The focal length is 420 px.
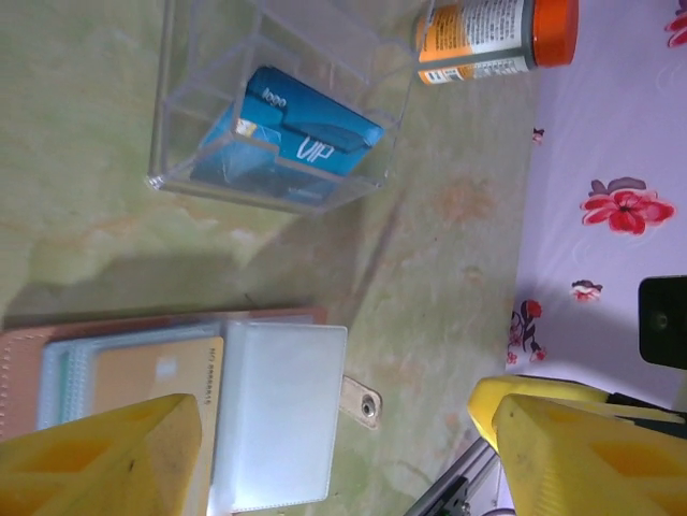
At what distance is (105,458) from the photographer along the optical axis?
0.211 ft

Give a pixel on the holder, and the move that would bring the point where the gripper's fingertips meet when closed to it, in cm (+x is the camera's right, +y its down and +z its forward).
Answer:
(19, 376), offset (-10.4, 0.8, 3.8)

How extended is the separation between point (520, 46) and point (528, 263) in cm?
50.9

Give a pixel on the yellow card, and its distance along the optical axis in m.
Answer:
(149,372), 0.160 m

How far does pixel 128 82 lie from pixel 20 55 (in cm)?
3.3

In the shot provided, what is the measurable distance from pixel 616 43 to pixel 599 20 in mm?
49

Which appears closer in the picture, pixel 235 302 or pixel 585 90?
pixel 235 302

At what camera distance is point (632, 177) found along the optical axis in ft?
2.072

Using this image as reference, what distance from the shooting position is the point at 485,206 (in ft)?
1.682

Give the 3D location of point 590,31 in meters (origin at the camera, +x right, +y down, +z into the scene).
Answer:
(0.398, -0.363, 0.672)

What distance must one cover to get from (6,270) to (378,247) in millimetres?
227

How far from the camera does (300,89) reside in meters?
0.166

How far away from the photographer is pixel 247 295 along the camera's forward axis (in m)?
0.215

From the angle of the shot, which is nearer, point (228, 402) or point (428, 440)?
point (228, 402)

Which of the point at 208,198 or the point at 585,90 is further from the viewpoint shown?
the point at 585,90

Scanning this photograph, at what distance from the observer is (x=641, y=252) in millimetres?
622

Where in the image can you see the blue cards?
(290, 133)

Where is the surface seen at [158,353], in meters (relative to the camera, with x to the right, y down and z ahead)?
(-0.072, 0.037, 0.163)

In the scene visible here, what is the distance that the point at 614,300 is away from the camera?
64.1 cm

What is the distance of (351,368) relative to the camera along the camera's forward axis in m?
0.303
